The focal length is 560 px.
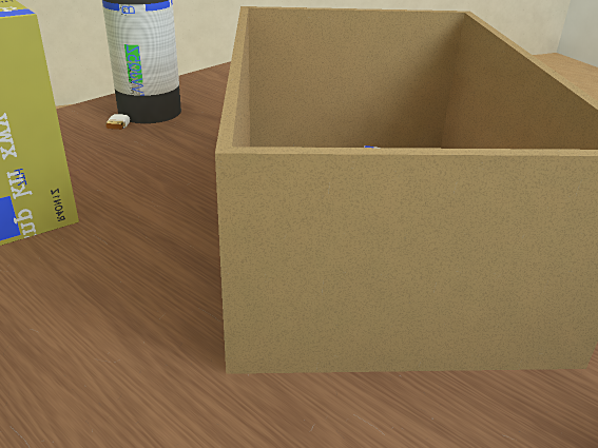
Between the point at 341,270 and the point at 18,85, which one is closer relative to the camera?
the point at 341,270

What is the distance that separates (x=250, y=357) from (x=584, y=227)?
0.756ft

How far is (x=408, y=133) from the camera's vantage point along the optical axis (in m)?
0.71

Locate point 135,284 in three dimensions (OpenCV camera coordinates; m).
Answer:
(-0.138, 0.051, 0.477)

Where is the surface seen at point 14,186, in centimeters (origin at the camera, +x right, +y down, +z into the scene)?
(-25.3, -3.4, 49.9)

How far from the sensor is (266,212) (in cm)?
32.7

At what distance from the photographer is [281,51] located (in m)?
0.65

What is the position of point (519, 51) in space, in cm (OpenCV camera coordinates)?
(19.6, -15.4, 50.2)

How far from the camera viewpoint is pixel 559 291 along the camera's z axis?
0.37 metres

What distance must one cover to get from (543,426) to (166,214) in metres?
0.38

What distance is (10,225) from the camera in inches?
20.19

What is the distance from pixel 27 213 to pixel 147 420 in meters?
0.26

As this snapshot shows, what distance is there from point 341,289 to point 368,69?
38.0 centimetres

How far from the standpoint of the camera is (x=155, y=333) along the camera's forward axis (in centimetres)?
42.8

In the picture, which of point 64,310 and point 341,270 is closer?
point 341,270

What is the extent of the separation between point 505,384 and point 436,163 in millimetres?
180

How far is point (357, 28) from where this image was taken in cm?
63.7

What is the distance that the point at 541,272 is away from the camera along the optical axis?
14.25 inches

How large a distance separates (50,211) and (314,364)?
0.30 metres

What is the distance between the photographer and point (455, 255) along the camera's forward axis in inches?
13.82
